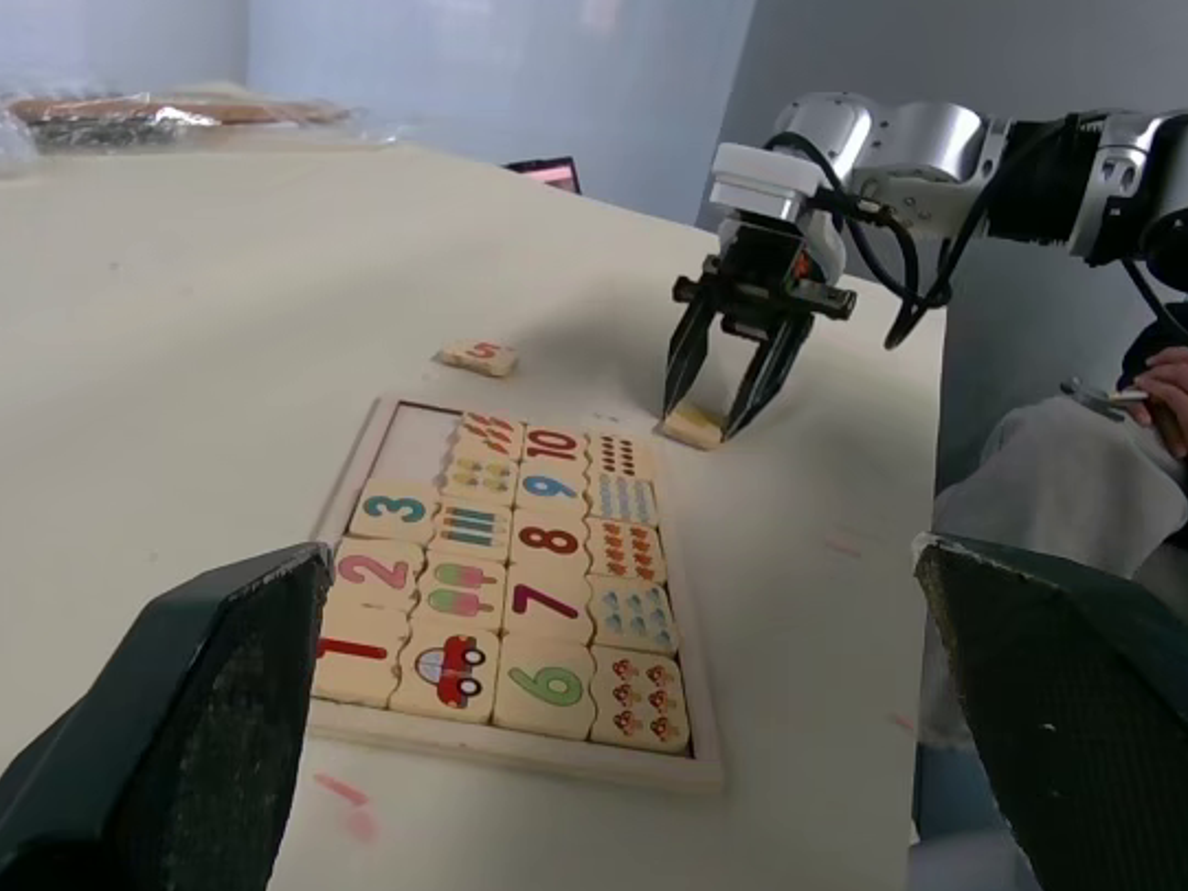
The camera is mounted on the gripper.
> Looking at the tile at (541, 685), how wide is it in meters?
Somewhere near 0.03 m.
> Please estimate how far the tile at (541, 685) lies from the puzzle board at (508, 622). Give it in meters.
Roughly 0.03 m.
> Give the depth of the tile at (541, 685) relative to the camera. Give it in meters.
The tile at (541, 685) sits about 0.25 m away.
